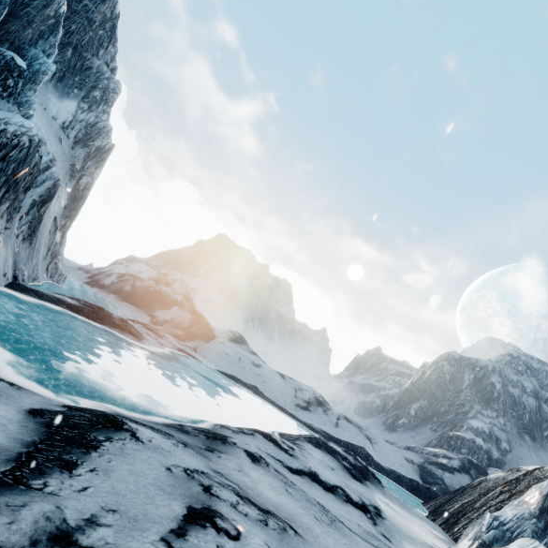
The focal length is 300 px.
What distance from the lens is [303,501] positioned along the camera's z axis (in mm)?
6359

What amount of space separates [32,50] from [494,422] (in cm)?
6179

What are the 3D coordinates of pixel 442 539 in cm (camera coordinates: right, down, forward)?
(695, 1089, 1216)

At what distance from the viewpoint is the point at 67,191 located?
72.2 ft

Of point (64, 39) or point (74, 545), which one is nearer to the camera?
point (74, 545)

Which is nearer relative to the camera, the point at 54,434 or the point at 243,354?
the point at 54,434

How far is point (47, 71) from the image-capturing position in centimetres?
1359

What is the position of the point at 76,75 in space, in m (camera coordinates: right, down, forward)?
(-15.02, -15.15, 23.27)

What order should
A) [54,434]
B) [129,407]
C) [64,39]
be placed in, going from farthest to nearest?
[64,39] > [129,407] > [54,434]

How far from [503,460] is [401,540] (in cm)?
3903

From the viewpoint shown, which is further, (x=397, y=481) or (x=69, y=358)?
(x=397, y=481)

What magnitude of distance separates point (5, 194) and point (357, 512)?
17184mm

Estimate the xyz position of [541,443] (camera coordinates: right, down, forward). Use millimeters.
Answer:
(38442, 24277, 41864)

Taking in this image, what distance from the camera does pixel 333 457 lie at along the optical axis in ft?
47.5

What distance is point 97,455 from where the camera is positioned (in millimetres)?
4072

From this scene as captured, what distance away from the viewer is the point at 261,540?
374 cm

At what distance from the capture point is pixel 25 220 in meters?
14.6

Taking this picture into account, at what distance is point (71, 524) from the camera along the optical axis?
9.07ft

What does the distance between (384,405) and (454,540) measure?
4651cm

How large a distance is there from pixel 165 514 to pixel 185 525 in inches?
10.3

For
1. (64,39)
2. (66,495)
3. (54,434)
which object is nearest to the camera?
(66,495)

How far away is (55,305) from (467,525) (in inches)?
852

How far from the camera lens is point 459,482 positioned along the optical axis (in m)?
27.9
